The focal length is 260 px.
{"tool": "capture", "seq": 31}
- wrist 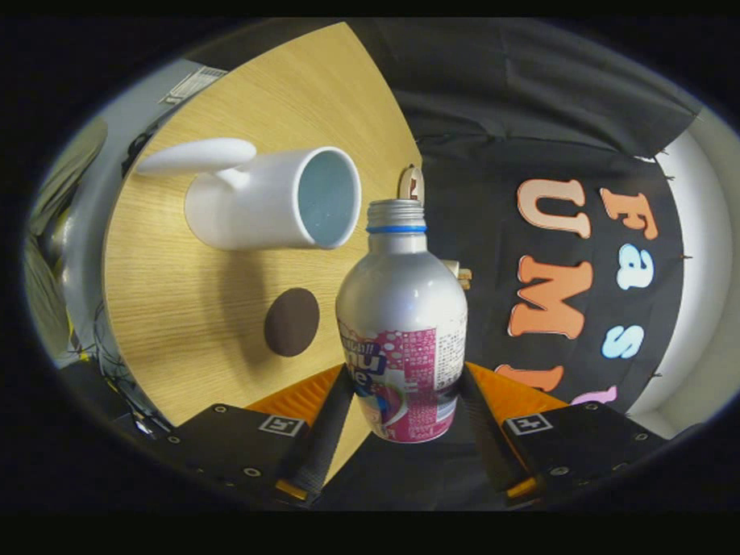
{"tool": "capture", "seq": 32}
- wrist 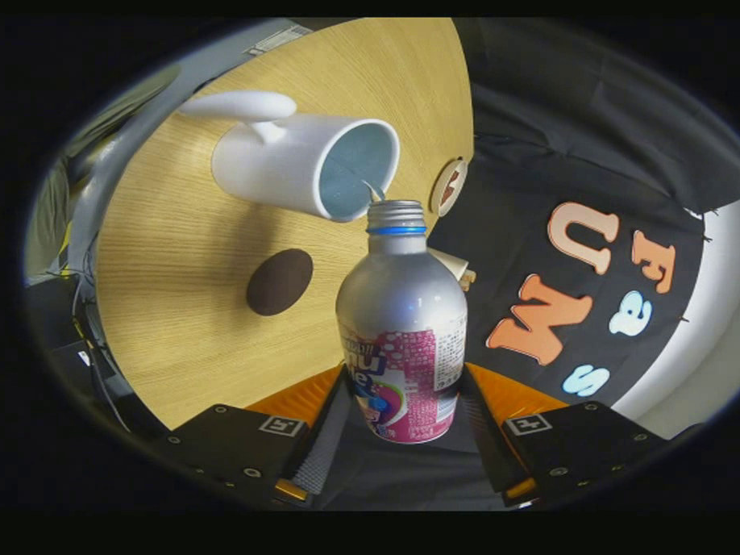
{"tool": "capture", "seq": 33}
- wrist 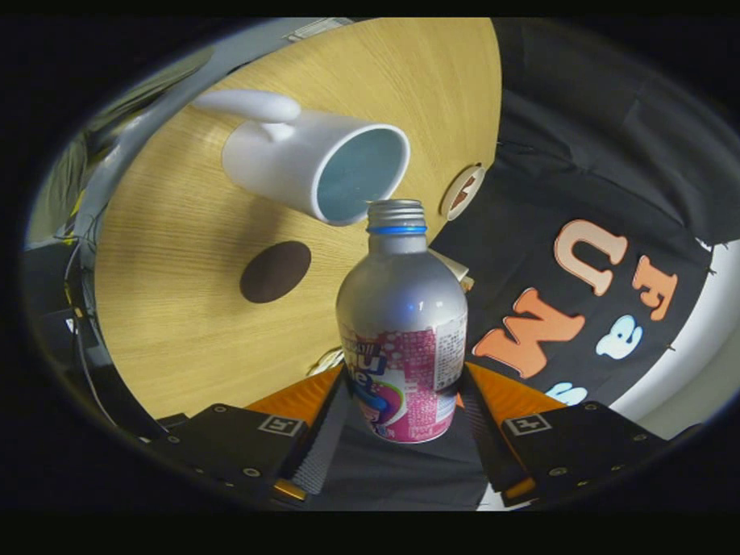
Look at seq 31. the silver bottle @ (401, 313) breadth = 6 centimeters
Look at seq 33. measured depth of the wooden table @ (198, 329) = 19 centimeters
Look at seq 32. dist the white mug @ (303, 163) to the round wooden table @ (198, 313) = 17 centimeters
